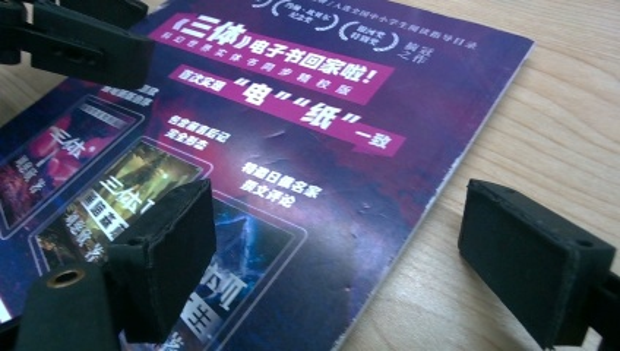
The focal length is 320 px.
For this image, determine the depth of the surface at x=59, y=334. Use inches. A rough figure will do.
Answer:
2 inches.
Roughly how far is the surface at x=284, y=246 from the surface at x=325, y=21 in the actual scene in inches? A rough figure will do.
Answer:
4 inches.
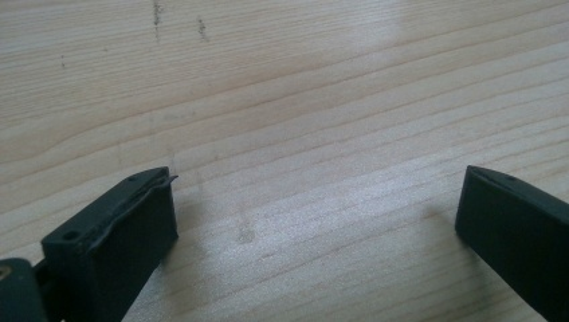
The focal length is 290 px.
For this image, determine the depth of the surface at x=98, y=40. Use inches. A rough figure will do.
Answer:
5 inches.
Roughly how far is the surface at x=290, y=57 from the surface at x=200, y=239 in the actual scene in inches? A rough figure will do.
Answer:
3 inches.
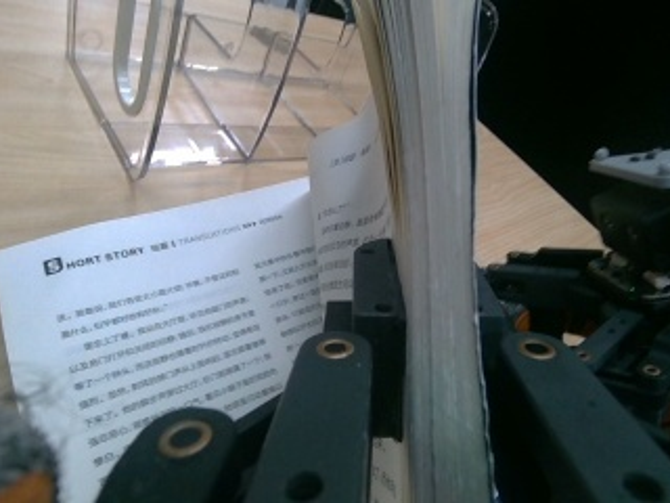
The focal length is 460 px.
For this image, determine the depth of the surface at x=256, y=382. Use inches. A rough figure will do.
Answer:
7 inches.
Roughly how far is the surface at x=256, y=382 from the surface at x=74, y=351 in the actual scene in inches? A rough figure will do.
Answer:
3 inches.
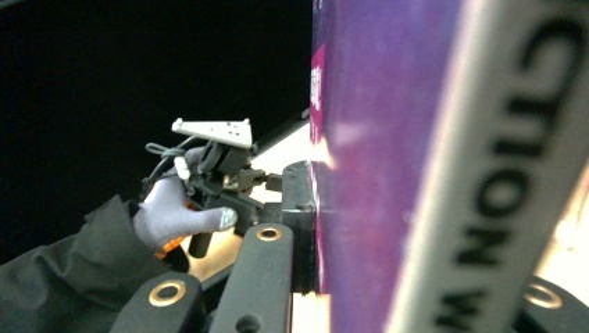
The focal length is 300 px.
For this image, determine the depth of the surface at x=147, y=124. Use inches. A rough figure will do.
Answer:
47 inches.
Roughly how far is the surface at x=95, y=178 from the surface at x=147, y=124 in the actual scene in inches? A rough figure will do.
Answer:
11 inches.
